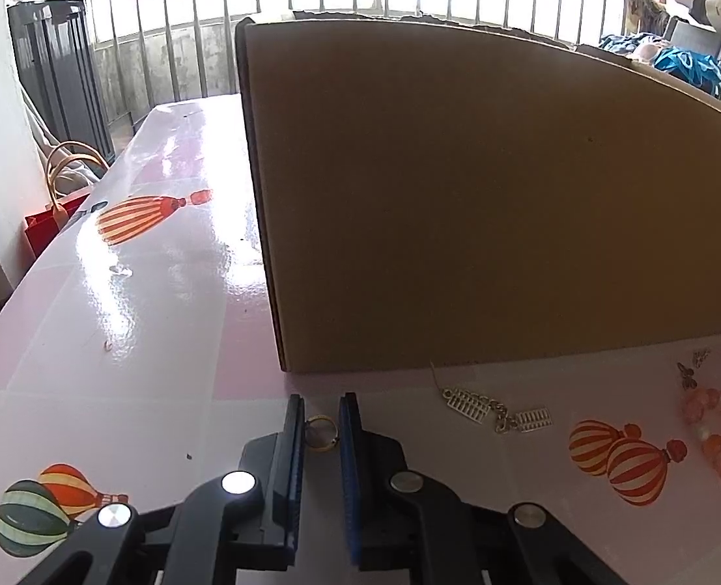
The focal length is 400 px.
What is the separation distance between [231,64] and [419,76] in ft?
6.50

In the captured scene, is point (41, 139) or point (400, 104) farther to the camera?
point (41, 139)

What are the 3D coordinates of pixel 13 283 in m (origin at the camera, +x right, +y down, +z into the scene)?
(-0.784, -0.032, 0.657)

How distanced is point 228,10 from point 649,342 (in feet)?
6.50

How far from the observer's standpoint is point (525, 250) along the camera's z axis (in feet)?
0.36

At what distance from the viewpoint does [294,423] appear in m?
0.10

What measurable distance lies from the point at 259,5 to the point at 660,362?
195.7 cm

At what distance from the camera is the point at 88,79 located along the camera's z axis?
3.229ft

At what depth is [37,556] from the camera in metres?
0.07

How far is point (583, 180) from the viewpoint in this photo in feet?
0.30

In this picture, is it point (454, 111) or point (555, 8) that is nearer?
point (454, 111)

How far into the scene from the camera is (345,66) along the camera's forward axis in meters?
0.07

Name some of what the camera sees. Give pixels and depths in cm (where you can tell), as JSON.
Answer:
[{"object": "small gold ring", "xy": [320, 434]}, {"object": "small butterfly charm", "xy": [686, 375]}, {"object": "pink table", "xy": [138, 364], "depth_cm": 14.1}, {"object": "tall cardboard box", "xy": [516, 194], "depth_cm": 9.6}]

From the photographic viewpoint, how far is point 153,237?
0.21 m

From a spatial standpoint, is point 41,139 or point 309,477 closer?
point 309,477

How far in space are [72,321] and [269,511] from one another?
0.494 feet

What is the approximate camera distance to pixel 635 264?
115 mm

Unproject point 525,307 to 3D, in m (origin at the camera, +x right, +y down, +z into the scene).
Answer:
(0.056, 0.005, 0.126)
